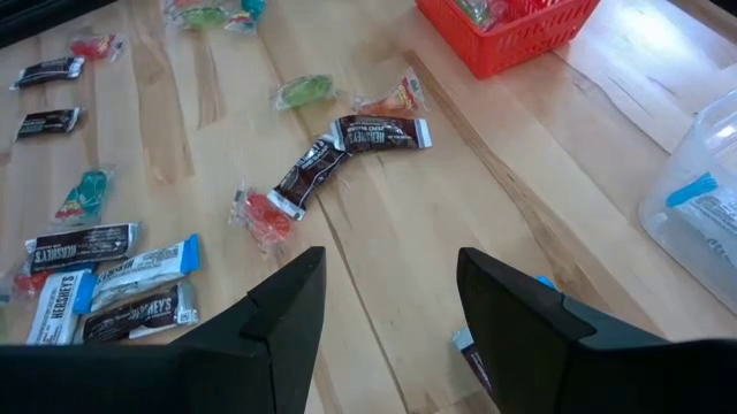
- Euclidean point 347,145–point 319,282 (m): 0.20
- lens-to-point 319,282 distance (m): 0.09
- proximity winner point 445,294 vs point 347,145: point 445,294
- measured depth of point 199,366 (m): 0.04
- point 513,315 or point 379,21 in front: point 513,315
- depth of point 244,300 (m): 0.07
